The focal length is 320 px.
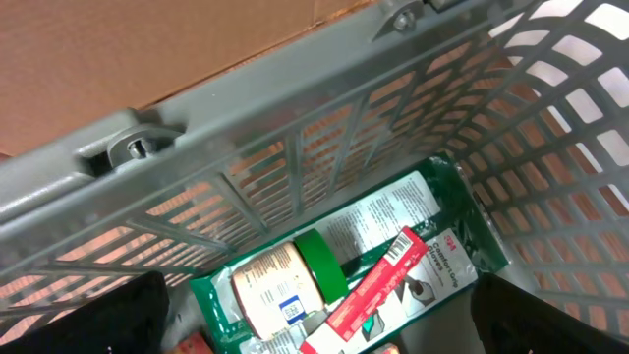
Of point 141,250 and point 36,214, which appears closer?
point 36,214

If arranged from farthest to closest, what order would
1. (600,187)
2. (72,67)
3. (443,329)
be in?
1. (443,329)
2. (72,67)
3. (600,187)

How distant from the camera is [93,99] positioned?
31.7 cm

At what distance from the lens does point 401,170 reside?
0.35 metres

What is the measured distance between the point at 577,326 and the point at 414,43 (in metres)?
0.10

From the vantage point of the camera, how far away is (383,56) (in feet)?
0.39

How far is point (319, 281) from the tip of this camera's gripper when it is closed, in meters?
0.17

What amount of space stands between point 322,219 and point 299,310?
101mm

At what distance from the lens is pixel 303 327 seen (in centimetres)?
30.6

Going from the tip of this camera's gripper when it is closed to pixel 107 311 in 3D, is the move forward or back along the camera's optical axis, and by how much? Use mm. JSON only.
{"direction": "back", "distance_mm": 24}

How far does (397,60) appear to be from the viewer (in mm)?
130

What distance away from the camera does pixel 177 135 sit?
0.10 metres

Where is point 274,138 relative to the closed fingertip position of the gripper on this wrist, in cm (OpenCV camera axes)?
(-1.6, -5.0, 3.4)

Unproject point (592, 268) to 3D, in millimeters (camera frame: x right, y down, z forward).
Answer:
(232, 77, 266)

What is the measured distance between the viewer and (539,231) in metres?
0.30

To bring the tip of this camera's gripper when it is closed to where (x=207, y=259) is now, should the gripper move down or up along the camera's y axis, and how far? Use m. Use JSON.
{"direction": "down", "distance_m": 0.037}

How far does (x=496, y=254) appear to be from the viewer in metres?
0.34

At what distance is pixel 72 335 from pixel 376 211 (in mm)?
295

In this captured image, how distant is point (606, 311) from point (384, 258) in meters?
0.19

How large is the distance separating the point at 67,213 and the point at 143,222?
0.118 feet

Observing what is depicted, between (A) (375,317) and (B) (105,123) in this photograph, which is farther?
(A) (375,317)

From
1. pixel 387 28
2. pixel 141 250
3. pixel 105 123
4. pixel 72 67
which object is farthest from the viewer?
pixel 72 67

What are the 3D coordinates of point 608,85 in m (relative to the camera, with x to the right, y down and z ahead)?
(0.181, -0.057, 0.196)

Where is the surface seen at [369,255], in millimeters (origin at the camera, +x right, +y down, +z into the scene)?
(53, 79, 326)

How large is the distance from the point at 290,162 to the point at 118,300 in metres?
0.10

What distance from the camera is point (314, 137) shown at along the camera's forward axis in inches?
6.05

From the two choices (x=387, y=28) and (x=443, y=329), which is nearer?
(x=387, y=28)
